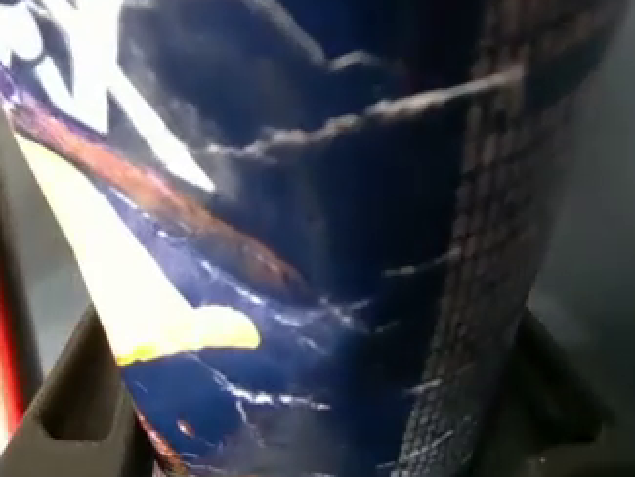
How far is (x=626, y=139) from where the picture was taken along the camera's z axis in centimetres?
21.4

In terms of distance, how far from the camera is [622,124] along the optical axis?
219mm

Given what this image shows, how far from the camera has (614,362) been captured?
169 mm

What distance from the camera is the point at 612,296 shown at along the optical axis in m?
0.181
